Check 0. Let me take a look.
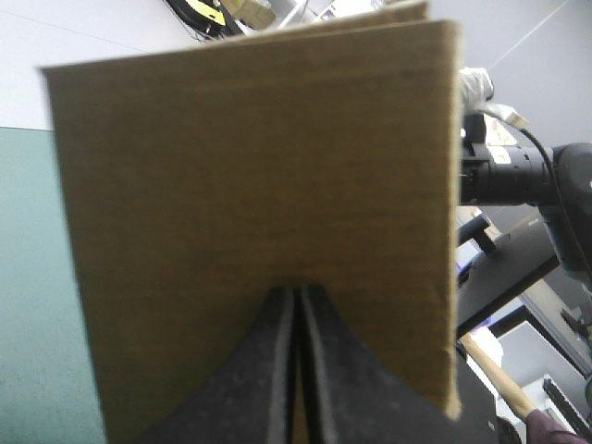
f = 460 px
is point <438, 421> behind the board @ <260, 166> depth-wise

No

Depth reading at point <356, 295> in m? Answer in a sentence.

The z-distance from the camera to point <356, 295> is 0.118m.

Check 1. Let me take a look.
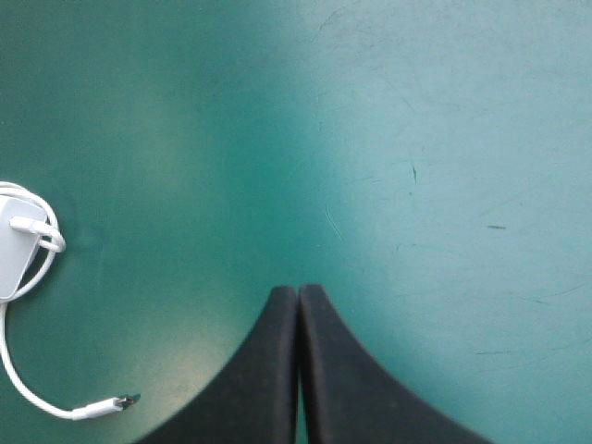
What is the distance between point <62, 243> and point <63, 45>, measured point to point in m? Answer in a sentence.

From point <62, 243> to point <63, 45> it is 0.136m.

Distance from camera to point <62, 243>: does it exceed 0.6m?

No

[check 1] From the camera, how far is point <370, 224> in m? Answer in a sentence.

From the lens, point <370, 224> is about 0.244m away.

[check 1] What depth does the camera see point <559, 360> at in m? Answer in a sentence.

Point <559, 360> has a depth from the camera of 0.214m.

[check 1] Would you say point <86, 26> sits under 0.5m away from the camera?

Yes

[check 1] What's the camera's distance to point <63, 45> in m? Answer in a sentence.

Along the camera's viewing axis, point <63, 45> is 0.307m out.

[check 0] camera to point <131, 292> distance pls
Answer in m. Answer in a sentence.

Point <131, 292> appears at a camera distance of 0.127m.

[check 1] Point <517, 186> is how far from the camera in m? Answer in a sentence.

From the look of it, point <517, 186> is 0.238m from the camera.

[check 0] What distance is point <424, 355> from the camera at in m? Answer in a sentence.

The camera sees point <424, 355> at a depth of 0.121m.

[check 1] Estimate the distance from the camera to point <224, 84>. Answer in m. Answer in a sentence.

From the look of it, point <224, 84> is 0.280m from the camera.

